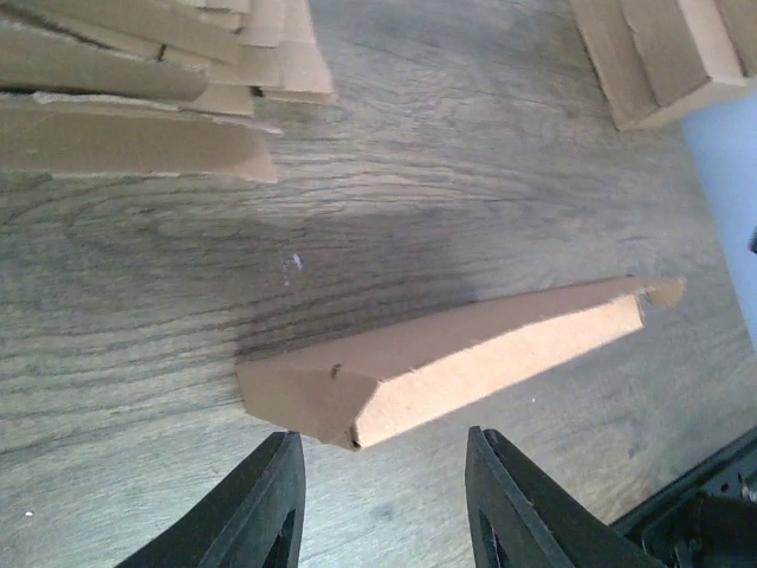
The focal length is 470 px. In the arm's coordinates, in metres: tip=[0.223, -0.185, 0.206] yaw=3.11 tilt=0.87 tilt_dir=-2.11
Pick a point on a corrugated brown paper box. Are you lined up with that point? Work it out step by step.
Corrugated brown paper box: at (356, 391)
Going straight down, the gripper lands at: (212, 441)
Offset right in the picture ~ 0.024 m
Offset up in the picture ~ 0.019 m
Picture right, in the arm's axes = (cos(yaw), sin(yaw)) = (cos(3.11), sin(3.11)) = (-1.000, 0.032)
Picture up, in the arm's axes = (-sin(yaw), cos(yaw)) = (-0.032, -1.000)
Move = offset right * picture right + offset up * picture up = 0.024 * (-1.000, 0.032) + 0.019 * (-0.032, -1.000) = (-0.025, -0.018) m
New position = tip + move = (0.223, -0.185) + (-0.025, -0.018) = (0.198, -0.203) m
Distance to move = sqrt((-0.025)**2 + (-0.018)**2) = 0.031 m
Lined up (within 0.02 m)? 0.031 >= 0.02, so no
